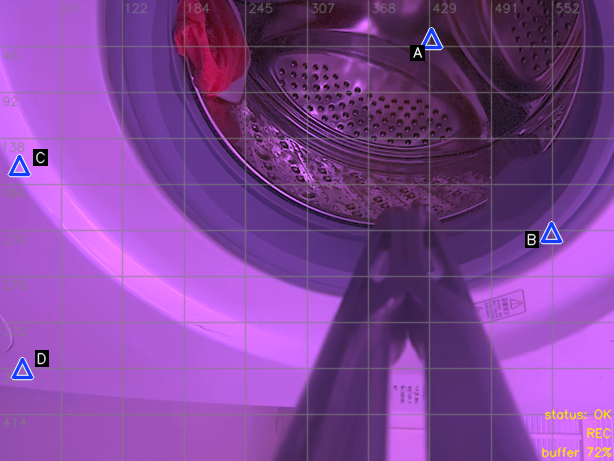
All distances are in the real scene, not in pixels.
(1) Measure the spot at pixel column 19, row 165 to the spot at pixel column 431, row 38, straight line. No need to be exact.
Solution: Approximately 50 centimeters.
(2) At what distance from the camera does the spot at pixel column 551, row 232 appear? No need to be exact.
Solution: Approximately 32 centimeters.
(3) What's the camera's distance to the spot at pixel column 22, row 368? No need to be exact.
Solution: Approximately 53 centimeters.
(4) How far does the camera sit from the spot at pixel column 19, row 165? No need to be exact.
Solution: Approximately 37 centimeters.
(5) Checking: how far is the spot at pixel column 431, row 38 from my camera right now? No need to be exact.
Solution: Approximately 63 centimeters.
